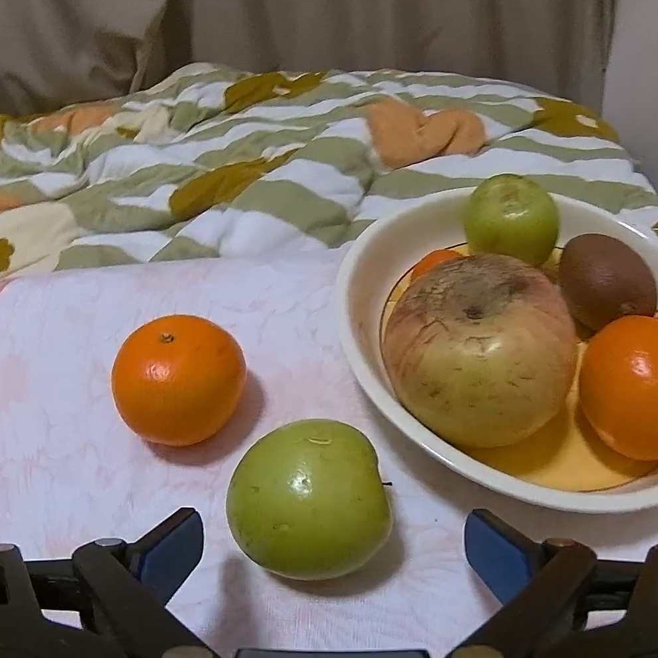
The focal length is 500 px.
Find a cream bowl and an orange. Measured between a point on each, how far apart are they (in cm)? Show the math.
Cream bowl: at (369, 363), depth ≈ 18.9 cm
Orange: at (179, 379), depth ≈ 18.4 cm
Difference in the image plane ≈ 7.3 cm
Depth difference = 18.9 - 18.4 = 0.5 cm
Total distance = √(difference in the image plane² + depth difference²) = √(7.3² + 0.5²) = 7.3 cm
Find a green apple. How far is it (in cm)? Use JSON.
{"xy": [511, 218], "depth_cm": 22.1}
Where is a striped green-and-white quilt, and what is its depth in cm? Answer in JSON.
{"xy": [192, 184], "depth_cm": 67.0}
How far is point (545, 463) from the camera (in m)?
0.18
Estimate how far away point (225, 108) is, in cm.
89.4
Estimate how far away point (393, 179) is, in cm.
68.5
